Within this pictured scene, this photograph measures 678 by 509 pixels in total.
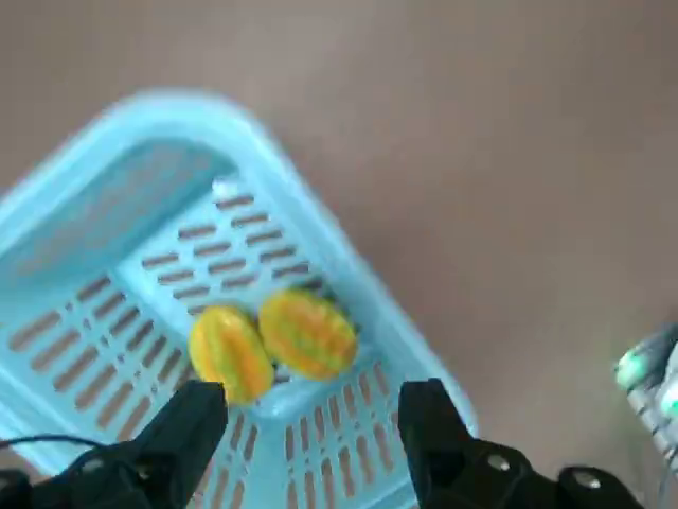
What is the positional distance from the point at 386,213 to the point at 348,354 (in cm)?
14.4

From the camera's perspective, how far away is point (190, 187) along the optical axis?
35.6 cm

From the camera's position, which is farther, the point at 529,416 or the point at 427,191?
the point at 529,416

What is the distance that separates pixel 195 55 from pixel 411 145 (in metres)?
0.21

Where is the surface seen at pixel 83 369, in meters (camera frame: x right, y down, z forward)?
(-0.193, 0.082, 0.302)

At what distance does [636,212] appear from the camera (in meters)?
0.44

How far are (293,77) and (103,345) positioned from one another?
0.28m

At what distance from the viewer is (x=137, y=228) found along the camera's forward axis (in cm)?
36.1

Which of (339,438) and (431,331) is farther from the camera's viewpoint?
(431,331)

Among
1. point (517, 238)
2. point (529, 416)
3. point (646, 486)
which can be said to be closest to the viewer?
point (517, 238)

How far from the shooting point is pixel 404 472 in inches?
12.14

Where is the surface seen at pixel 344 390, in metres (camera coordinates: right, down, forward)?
(0.003, 0.136, 0.422)

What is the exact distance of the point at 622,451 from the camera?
53.1cm

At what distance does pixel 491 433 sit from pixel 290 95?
44.9 centimetres

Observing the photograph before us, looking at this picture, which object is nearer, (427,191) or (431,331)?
(427,191)

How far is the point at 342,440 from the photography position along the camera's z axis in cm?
37.2

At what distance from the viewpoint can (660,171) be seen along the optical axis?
43.2cm

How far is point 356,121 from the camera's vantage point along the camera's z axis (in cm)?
38.7

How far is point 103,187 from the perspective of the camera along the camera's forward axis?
0.23 metres

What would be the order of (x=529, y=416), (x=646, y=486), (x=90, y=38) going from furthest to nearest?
(x=646, y=486)
(x=529, y=416)
(x=90, y=38)

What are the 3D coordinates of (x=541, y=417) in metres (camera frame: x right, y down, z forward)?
(0.246, 0.196, 0.502)

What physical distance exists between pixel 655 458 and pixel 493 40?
1.858 feet

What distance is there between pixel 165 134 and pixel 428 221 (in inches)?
10.94
